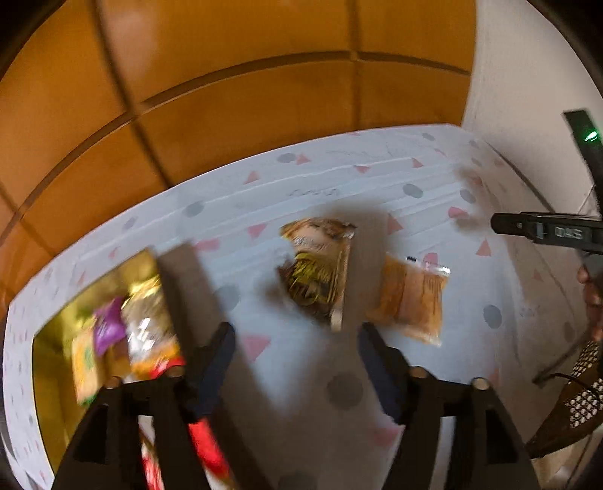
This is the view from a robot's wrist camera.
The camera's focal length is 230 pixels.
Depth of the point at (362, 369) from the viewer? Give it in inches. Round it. roughly 7 inches
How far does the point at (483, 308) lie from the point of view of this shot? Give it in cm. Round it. roughly 18 centimetres
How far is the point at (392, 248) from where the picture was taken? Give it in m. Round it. roughly 0.24 metres
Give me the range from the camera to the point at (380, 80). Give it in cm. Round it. roughly 33 centimetres
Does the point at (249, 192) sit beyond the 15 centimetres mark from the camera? yes
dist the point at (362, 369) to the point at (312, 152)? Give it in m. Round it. roughly 0.33 metres
